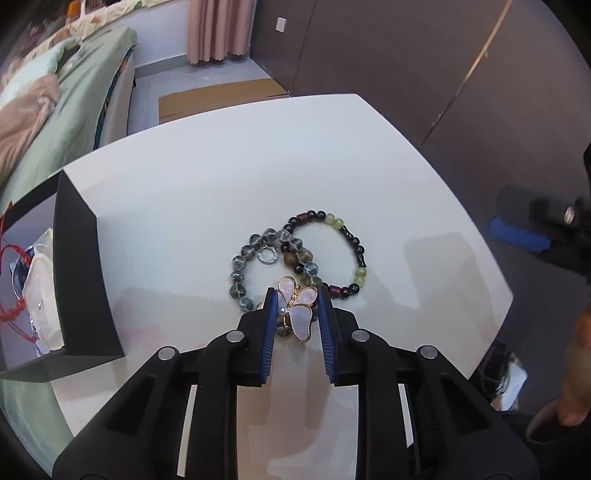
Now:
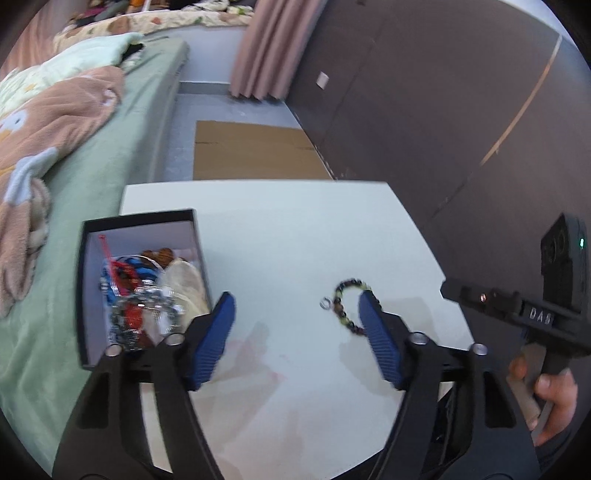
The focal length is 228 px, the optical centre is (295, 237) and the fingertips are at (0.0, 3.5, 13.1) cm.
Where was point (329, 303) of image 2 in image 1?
[273, 253]
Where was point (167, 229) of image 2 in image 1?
[47, 207]
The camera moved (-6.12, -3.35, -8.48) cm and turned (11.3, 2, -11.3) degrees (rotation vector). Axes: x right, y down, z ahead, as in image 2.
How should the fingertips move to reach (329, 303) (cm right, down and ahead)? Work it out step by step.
Same point in image 1: (273, 253)
Lens distortion: small
Without the rotation = (273, 253) rotated by (-11.3, -2, 11.3) degrees = (257, 294)
Parallax in x = 257 - 329 = -72 px
Pixels from centre = 257 - 295 = -38 px
Depth = (focal length * move right - pixels from centre * move ahead) / parallax = (228 * (-6.12) - (-38) * (-8.48)) / (-72) = (-1395.36 - 322.24) / (-72) = -1717.6 / (-72) = 23.9 cm
Right of the camera ~ 3.7 cm
Down from the camera ~ 7.2 cm
Offset = (right, down, depth) - fingertips = (3.7, 7.2, 23.9) - (0.0, 3.5, 13.1) = (3.7, 3.7, 10.8) cm
Would the fingertips close on that exact spot? no
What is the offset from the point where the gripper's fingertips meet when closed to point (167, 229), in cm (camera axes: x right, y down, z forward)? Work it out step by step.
Same point in image 1: (47, 207)
Lens distortion: too large to triangulate
Estimated depth ~ 17.2 cm
Right of the camera ~ -11.0 cm
Down from the camera ~ -0.7 cm
Offset = (right, down, depth) - fingertips = (-11.0, -0.7, 17.2) - (0.0, 3.5, 13.1) = (-11.0, -4.2, 4.1) cm
Would the fingertips close on that exact spot? no
